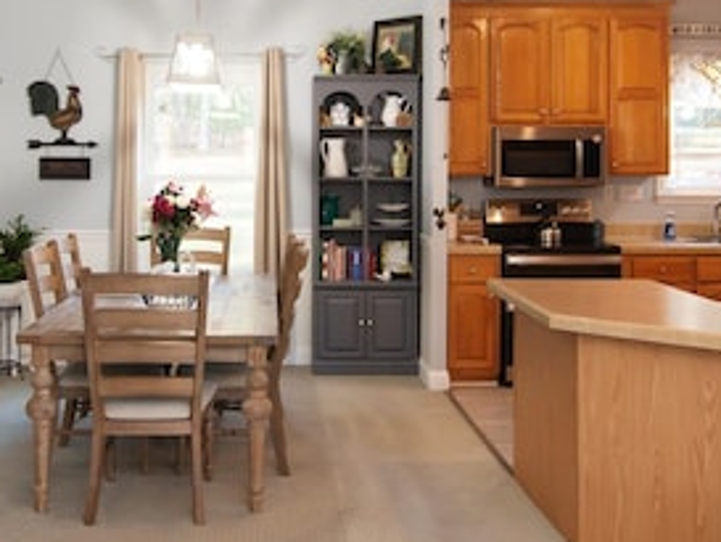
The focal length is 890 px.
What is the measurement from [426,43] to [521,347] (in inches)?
93.6

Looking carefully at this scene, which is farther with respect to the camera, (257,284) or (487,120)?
(487,120)

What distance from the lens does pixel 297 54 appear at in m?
5.87

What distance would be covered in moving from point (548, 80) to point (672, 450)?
3.19 metres

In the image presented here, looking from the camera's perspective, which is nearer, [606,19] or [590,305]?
[590,305]

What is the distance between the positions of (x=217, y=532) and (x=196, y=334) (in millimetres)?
745

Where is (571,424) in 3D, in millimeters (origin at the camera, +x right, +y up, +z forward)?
(731, -523, 3292)

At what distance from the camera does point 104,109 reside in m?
5.80

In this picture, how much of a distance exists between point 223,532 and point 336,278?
264cm

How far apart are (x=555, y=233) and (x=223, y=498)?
2.97m

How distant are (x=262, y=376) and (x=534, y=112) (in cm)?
301

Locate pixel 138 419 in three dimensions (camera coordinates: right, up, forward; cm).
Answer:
(-84, -55, 341)

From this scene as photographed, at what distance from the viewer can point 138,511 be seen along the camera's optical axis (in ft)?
11.8

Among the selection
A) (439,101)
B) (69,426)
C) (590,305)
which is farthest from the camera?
(439,101)

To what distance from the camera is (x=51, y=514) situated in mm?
3532

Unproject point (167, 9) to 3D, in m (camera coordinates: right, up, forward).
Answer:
(-1.30, 1.76, 5.76)

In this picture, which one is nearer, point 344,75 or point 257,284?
point 257,284

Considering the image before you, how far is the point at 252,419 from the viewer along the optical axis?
354cm

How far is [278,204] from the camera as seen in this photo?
5830 millimetres

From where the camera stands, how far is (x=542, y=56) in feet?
18.6

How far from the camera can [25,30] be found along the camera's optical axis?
5671 millimetres

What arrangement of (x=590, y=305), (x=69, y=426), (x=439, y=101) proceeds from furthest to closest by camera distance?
(x=439, y=101)
(x=69, y=426)
(x=590, y=305)

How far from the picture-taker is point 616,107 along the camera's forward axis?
5783mm
